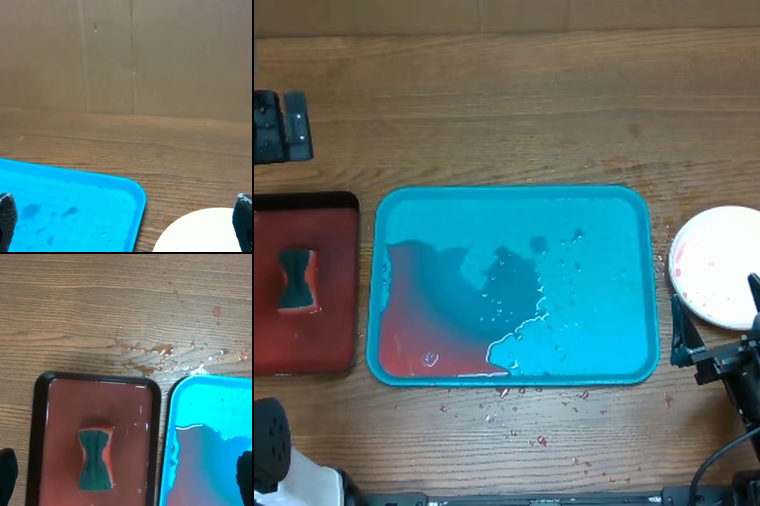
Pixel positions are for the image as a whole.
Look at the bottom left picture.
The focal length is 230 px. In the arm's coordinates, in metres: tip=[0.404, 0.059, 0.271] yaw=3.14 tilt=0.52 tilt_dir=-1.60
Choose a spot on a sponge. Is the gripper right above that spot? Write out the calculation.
Sponge: at (95, 459)
Spot straight below the gripper: (125, 412)
Error right in the image ≈ -0.044 m
Error up in the image ≈ -0.068 m
Image right, in the arm's axes = (cos(yaw), sin(yaw)) = (cos(3.14), sin(3.14)) = (-1.000, 0.002)
Image up, in the arm's axes = (-sin(yaw), cos(yaw)) = (-0.002, -1.000)
Move = error right × image right + error up × image up = -0.044 × (-1.000, 0.002) + (-0.068) × (-0.002, -1.000) = (0.044, 0.068) m
Target = tip + move = (0.404, 0.059) + (0.044, 0.068) = (0.448, 0.127) m
Length of the move = √(0.044² + 0.068²) = 0.081 m
Lined up (within 0.02 m)? 0.081 ≥ 0.02, so no
